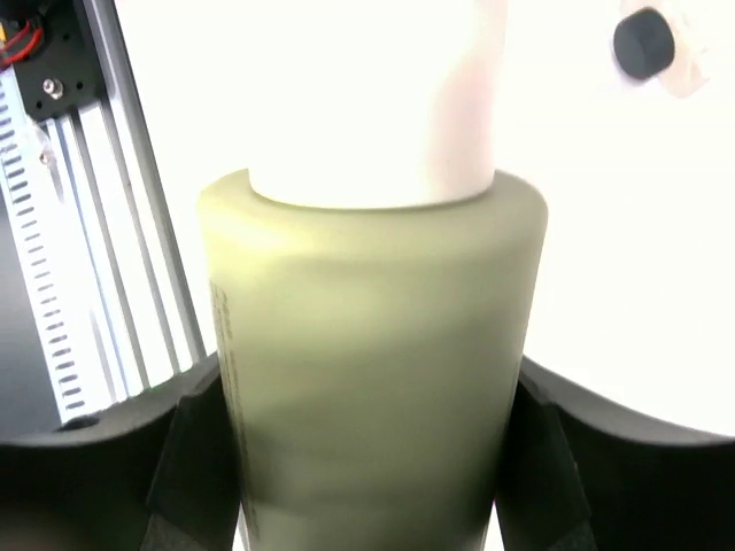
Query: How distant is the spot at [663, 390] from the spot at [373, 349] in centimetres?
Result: 27.8 cm
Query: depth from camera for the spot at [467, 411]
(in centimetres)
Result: 8.0 cm
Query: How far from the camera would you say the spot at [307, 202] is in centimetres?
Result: 7.0 cm
